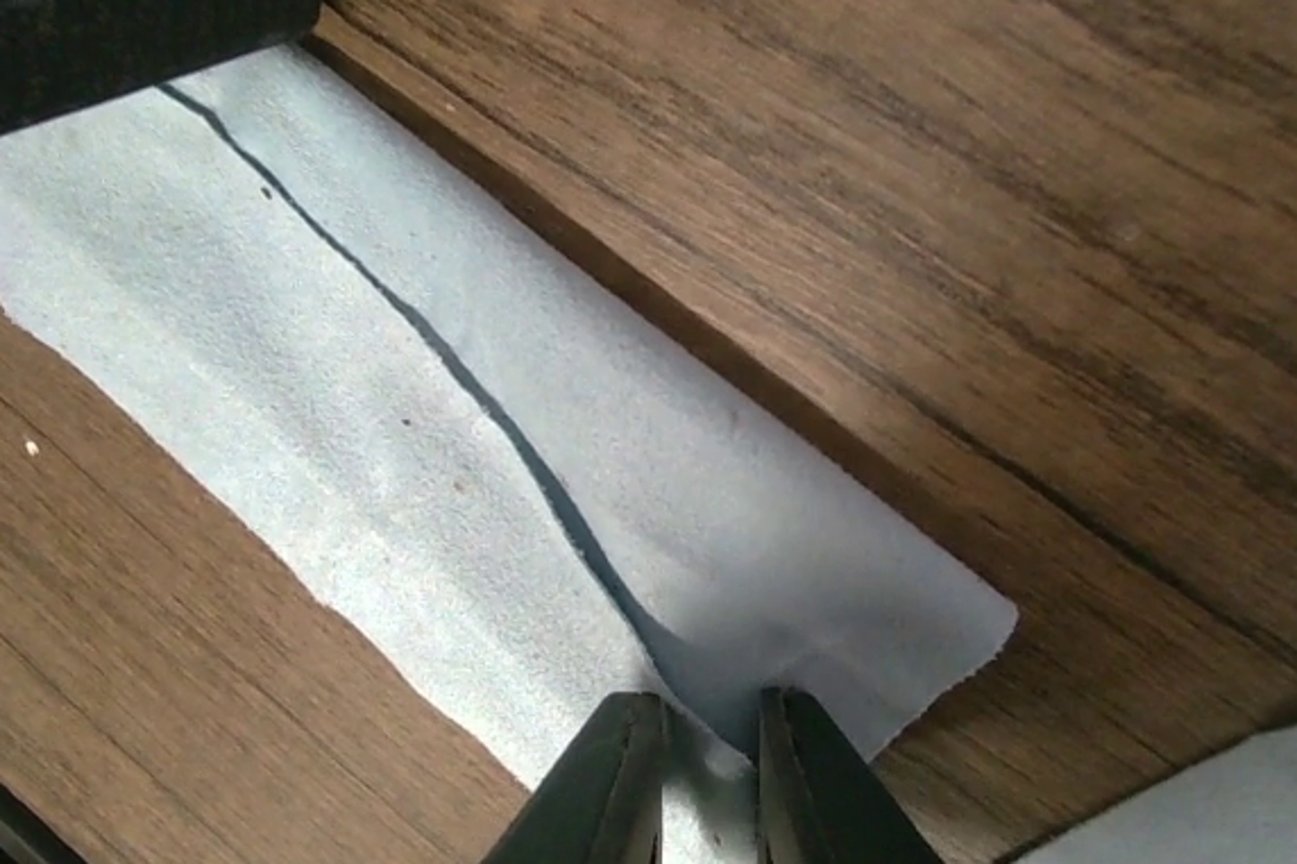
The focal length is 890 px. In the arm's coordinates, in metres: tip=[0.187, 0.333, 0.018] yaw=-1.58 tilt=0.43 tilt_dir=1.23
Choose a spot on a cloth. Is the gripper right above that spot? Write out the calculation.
Cloth: at (549, 513)
Where the gripper would land: (721, 724)
Offset right in the image: about -0.021 m
Offset up in the image: about 0.022 m
Image right, in the arm's axes = (cos(yaw), sin(yaw)) = (cos(-1.58), sin(-1.58)) = (-0.009, -1.000)
Image up, in the arm's axes = (-sin(yaw), cos(yaw)) = (1.000, -0.009)
Move = offset right * image right + offset up * image up = -0.021 * (-0.009, -1.000) + 0.022 * (1.000, -0.009) = (0.022, 0.021) m
Target = tip + move = (0.187, 0.333) + (0.022, 0.021) = (0.209, 0.354) m
Length of the move = sqrt(0.022^2 + 0.021^2) = 0.030 m
Lined up (within 0.02 m)? 0.030 >= 0.02, so no
